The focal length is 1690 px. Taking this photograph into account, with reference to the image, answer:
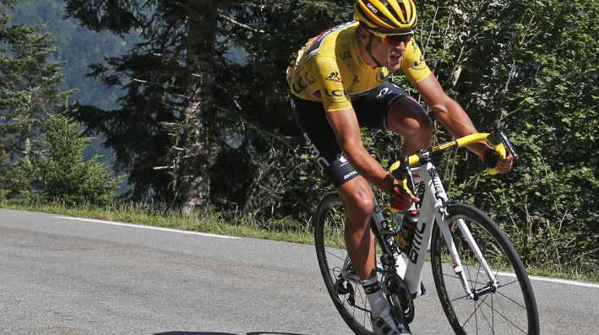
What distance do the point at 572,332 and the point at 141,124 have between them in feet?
104

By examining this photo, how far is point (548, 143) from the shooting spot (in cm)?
2708

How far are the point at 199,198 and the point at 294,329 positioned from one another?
93.0 ft

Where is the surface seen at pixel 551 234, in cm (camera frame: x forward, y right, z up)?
(2234, 332, -88)

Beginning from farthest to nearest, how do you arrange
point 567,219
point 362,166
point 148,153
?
point 148,153, point 567,219, point 362,166

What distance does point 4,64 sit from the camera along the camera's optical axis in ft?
197

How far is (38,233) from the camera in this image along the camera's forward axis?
18.7 m

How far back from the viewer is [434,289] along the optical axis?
12.7 meters

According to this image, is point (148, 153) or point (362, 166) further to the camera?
point (148, 153)

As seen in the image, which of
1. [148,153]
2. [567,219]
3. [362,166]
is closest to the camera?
[362,166]

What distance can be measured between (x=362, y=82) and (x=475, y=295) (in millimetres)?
1538

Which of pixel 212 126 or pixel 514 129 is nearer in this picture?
pixel 514 129

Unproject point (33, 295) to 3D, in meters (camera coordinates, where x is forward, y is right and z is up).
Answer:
(11.88, -1.86, -0.90)

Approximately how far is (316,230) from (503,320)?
3141mm

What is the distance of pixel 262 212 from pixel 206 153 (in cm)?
324

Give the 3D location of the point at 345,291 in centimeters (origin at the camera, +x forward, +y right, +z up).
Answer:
(1036, 28, -76)

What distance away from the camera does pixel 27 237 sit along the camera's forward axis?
708 inches

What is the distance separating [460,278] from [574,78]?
1887 cm

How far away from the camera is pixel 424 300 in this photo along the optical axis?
1172 cm

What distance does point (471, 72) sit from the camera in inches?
1097

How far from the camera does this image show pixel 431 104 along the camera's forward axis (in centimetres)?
908

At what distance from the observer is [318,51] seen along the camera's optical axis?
905 cm

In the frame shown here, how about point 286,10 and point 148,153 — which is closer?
point 286,10
